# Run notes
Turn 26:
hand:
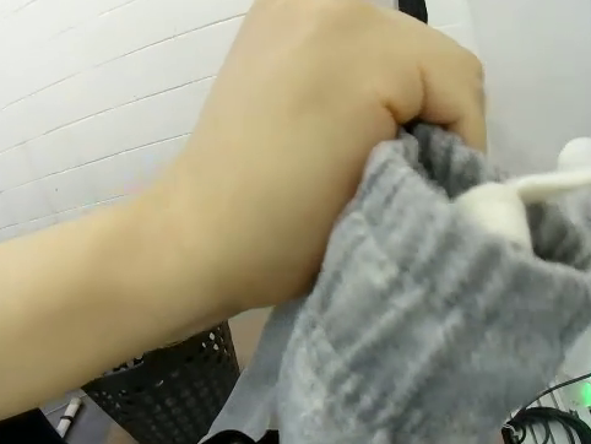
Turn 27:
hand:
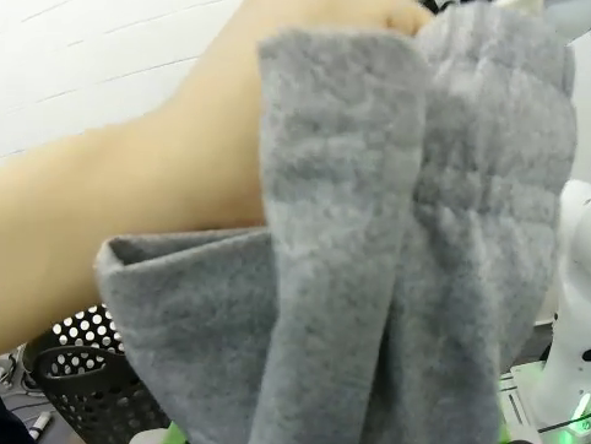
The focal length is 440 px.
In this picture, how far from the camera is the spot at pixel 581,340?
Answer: 0.56 m
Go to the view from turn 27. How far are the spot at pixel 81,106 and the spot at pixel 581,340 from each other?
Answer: 1.91 m
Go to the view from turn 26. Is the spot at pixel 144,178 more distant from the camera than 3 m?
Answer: No
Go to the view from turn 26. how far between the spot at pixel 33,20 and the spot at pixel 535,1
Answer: 2.09 m
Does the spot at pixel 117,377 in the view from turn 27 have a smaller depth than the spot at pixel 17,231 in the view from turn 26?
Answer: Yes
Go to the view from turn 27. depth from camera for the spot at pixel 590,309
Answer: 0.55 m
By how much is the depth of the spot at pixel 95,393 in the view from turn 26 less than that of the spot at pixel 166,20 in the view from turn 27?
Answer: 1.14 m
